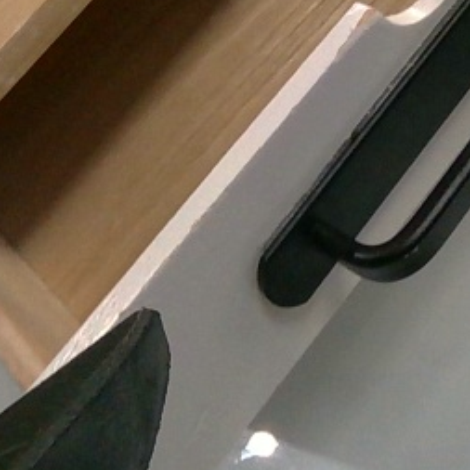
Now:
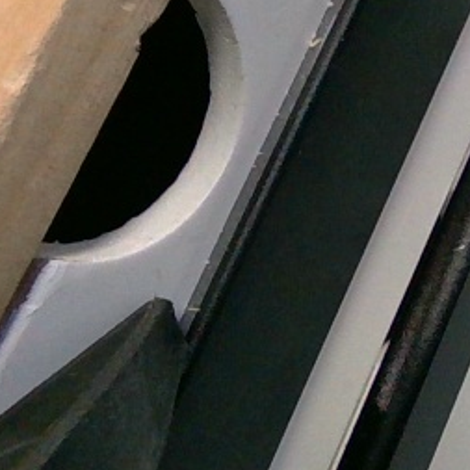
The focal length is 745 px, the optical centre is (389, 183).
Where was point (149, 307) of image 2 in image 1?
on the gripper
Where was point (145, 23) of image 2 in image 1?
out of view
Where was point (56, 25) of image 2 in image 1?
out of view
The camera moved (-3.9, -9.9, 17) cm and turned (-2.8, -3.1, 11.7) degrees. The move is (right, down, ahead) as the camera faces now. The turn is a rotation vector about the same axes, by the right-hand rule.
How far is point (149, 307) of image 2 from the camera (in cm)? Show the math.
In image 1: it moves with the camera, so can't triangulate
Estimated depth ≈ 9.7 cm
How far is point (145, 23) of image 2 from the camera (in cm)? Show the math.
In image 1: out of view, so can't triangulate
Estimated depth ≈ 8.9 cm
